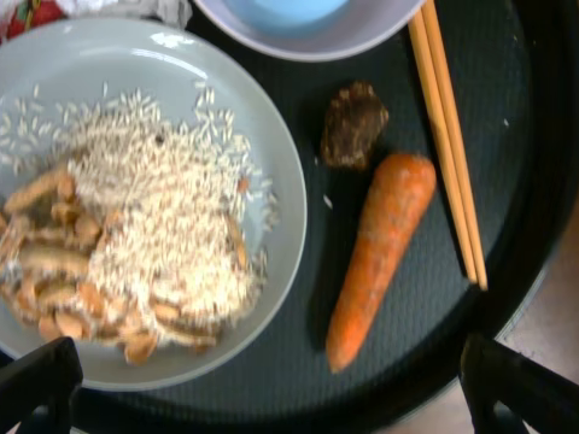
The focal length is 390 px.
the surface at (16, 39) camera depth:
7.1 inches
white plate pixel:
(203, 88)
dark scrap pixel:
(352, 124)
the surface at (197, 98) distance to camera:
8.0 inches
orange carrot (x, y):
(380, 252)
